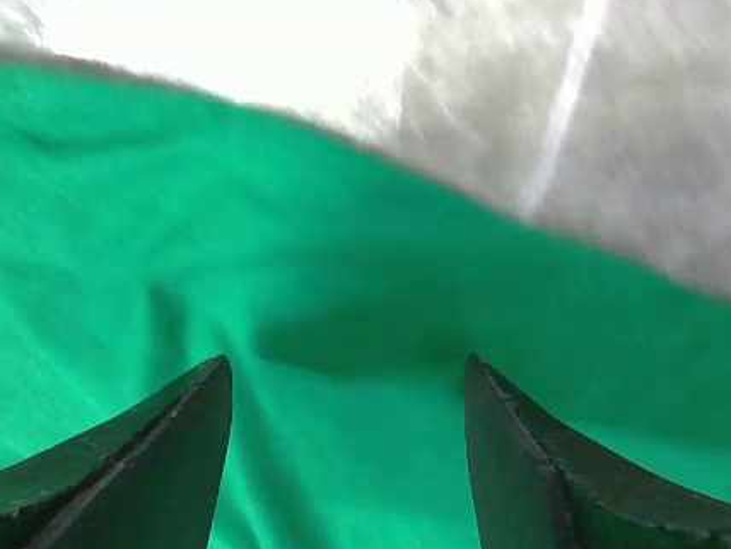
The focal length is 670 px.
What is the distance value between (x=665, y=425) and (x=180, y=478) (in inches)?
3.94

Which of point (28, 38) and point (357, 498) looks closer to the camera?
point (28, 38)

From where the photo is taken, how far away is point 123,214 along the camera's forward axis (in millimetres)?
152

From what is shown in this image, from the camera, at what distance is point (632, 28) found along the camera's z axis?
0.384ft

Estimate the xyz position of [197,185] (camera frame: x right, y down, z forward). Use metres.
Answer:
(-0.036, -0.019, 0.145)

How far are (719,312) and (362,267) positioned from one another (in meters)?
0.072

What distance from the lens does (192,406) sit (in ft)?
0.384

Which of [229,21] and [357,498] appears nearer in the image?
[229,21]

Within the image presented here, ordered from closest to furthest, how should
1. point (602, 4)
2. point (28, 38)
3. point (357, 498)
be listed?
1. point (602, 4)
2. point (28, 38)
3. point (357, 498)

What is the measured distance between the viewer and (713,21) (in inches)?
4.49

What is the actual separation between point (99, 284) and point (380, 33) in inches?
3.48

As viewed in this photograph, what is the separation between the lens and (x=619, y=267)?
13.2cm

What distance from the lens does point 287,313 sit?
152 millimetres

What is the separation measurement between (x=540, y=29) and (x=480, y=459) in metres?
0.078

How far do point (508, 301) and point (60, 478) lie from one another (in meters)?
0.090

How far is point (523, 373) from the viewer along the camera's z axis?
14.4 cm

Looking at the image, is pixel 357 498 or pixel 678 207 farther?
pixel 357 498

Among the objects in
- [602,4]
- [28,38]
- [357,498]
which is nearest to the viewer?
[602,4]

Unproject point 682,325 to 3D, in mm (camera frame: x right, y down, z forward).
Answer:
(63, 10, 133)

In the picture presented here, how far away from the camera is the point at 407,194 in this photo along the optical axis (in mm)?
136

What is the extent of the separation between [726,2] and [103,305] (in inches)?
5.67

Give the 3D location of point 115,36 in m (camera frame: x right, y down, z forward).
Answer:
(-0.051, -0.048, 0.138)

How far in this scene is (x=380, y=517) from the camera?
0.548ft
